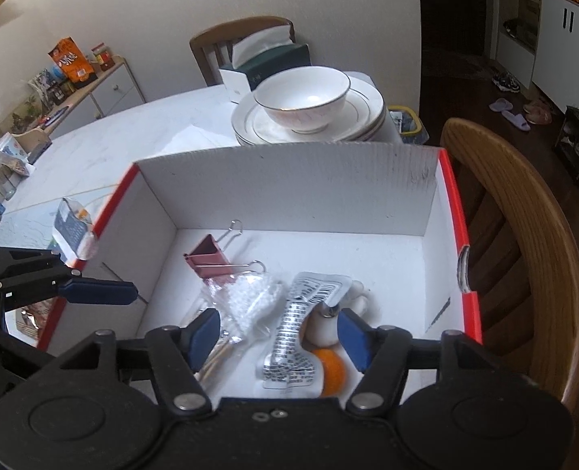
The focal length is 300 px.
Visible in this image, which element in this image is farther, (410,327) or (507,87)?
(507,87)

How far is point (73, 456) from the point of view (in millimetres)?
30

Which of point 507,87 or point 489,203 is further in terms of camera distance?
point 507,87

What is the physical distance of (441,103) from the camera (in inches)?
66.02

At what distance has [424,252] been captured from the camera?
26.2cm

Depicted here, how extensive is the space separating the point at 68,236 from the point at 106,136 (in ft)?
1.281

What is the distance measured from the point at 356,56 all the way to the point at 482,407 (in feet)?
4.268

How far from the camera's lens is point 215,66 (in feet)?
3.713

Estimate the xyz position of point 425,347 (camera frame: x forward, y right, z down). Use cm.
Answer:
(8.5, 4.4, 3.6)

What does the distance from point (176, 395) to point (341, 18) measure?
1261 millimetres

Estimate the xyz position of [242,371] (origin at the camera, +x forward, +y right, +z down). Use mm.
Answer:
(230, -38, 113)

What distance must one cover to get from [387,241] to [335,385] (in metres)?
0.147

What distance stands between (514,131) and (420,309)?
1916mm

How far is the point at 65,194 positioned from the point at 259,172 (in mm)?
476

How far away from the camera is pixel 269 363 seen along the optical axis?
8.63 inches

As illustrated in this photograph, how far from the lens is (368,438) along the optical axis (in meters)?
0.044

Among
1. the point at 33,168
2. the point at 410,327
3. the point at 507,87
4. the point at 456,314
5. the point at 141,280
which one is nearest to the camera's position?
the point at 456,314

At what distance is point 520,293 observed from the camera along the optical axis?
28.7cm

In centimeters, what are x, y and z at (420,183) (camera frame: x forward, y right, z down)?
(22.6, 10.6, -4.2)

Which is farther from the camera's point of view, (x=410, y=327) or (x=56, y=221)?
(x=56, y=221)

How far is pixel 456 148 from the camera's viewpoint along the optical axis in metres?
0.380

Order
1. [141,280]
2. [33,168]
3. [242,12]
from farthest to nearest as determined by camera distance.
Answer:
[242,12], [33,168], [141,280]

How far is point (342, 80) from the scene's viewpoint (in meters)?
0.326
